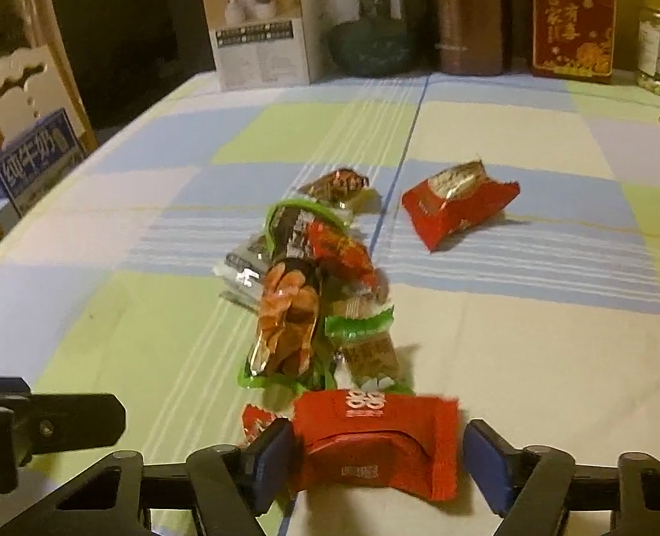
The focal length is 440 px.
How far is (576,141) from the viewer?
13.67 inches

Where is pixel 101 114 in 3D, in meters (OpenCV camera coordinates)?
(-0.523, -0.360, 0.891)

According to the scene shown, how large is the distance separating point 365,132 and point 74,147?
76.1 centimetres

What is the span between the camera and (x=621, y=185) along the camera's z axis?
286 millimetres

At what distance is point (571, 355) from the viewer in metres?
0.183

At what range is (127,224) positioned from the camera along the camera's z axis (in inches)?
13.53

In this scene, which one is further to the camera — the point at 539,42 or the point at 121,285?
the point at 539,42

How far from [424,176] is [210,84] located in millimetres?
451

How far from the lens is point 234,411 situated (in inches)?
7.63

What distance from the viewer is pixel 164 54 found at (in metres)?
0.752

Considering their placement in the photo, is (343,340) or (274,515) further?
(343,340)

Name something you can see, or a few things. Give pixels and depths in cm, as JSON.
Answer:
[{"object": "long green-edged snack bag", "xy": [287, 314], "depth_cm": 19.9}, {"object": "red foil packet", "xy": [455, 203], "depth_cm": 25.2}, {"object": "counter", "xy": [530, 278], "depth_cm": 22.6}, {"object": "small green-topped packet", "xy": [368, 338], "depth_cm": 18.4}, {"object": "red snack packet", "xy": [377, 446], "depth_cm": 14.2}]

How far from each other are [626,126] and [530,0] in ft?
0.697

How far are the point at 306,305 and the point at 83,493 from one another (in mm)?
140

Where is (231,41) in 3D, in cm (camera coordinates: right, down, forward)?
(-13.5, -30.1, 53.0)

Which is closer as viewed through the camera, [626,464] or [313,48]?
[626,464]

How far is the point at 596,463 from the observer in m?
0.140

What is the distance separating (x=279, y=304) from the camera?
0.668 feet
